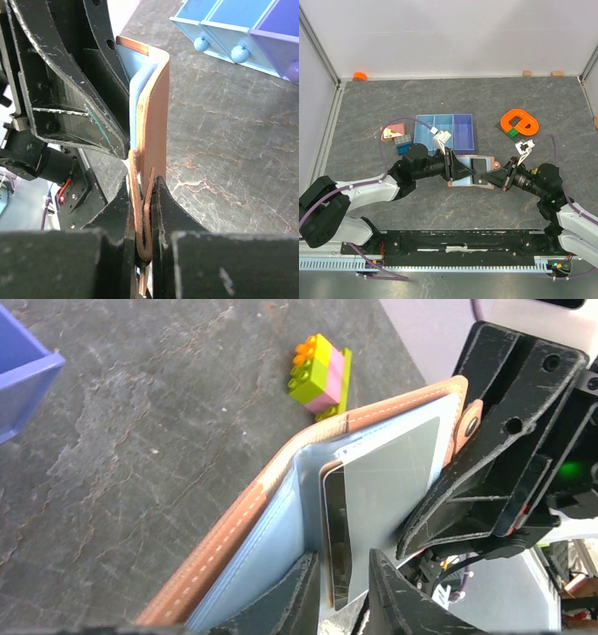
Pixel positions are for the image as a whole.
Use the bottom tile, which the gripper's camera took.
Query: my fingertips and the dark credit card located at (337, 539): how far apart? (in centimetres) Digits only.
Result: 1.7
